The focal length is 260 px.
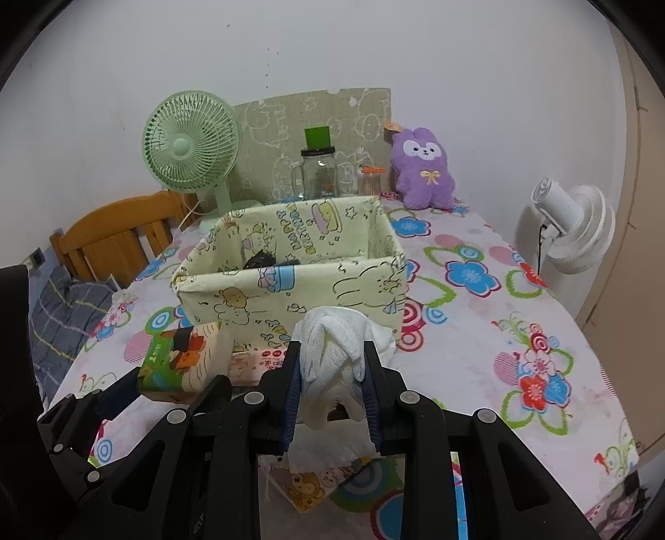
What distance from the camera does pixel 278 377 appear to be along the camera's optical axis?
90 millimetres

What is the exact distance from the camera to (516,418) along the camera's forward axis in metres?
0.15

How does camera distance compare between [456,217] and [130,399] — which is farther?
[456,217]

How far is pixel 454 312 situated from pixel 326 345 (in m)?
0.21

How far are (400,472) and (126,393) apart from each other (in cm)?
19.7

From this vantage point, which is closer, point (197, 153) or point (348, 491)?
point (348, 491)

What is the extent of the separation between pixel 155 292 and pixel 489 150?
2.814ft

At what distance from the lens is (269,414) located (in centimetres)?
7.2

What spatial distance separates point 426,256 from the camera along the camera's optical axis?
359 millimetres

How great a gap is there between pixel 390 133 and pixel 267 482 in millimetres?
686

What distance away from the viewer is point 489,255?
0.35m

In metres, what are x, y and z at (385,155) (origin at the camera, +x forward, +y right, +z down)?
(0.588, 0.141, -0.332)

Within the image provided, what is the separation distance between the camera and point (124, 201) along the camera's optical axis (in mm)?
606

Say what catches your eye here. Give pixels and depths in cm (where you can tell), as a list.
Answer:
- tissue pack (183,357): 13.9 cm
- bin (291,291): 19.0 cm
- white fan (570,233)
- purple plush rabbit (422,168): 48.5 cm
- crumpled white cloth (337,353): 9.8 cm

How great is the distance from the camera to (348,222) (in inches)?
12.18

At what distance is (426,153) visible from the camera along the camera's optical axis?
487 millimetres

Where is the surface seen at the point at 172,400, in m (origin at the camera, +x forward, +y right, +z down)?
(0.131, -0.103, 0.075)

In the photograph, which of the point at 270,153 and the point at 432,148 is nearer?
the point at 432,148
